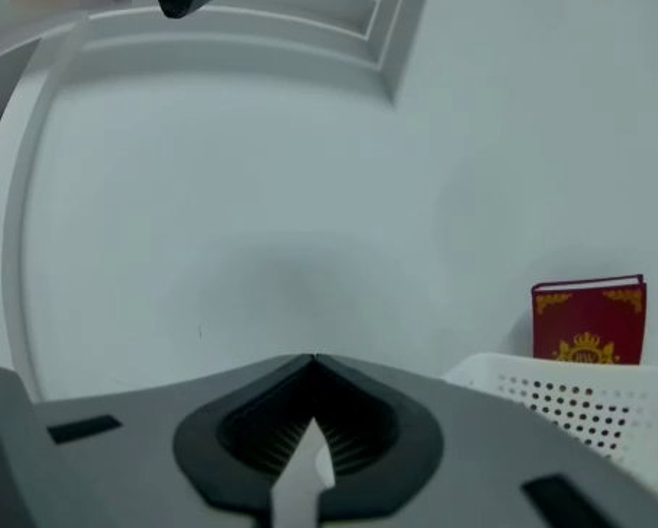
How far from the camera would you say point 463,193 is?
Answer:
around 445 millimetres
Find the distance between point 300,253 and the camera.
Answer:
around 407 millimetres
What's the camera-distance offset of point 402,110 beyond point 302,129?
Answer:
around 103 millimetres
